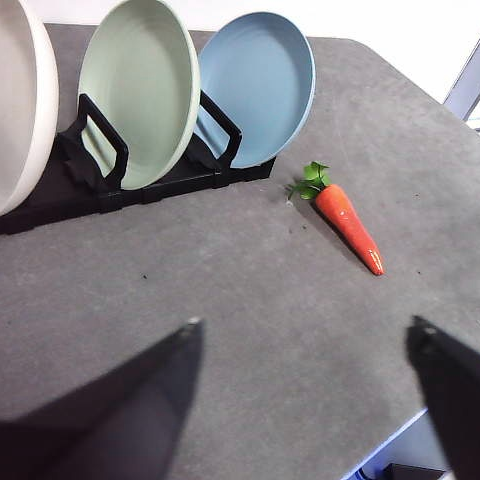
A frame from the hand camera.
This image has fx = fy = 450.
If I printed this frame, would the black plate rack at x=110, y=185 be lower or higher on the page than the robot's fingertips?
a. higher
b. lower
a.
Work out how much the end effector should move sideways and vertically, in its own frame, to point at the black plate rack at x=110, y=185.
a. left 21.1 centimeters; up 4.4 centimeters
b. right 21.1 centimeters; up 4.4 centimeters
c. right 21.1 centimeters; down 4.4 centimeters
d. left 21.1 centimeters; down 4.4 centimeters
d.
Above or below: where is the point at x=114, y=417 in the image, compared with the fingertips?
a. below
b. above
a.
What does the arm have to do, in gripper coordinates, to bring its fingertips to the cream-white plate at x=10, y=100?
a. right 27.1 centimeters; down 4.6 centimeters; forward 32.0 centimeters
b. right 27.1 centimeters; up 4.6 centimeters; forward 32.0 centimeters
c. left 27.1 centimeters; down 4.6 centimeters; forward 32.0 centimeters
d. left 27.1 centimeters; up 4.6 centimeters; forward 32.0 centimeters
d.
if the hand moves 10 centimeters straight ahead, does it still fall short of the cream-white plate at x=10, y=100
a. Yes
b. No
a.
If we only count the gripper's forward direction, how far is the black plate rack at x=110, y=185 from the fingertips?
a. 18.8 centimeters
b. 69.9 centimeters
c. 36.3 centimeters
c.
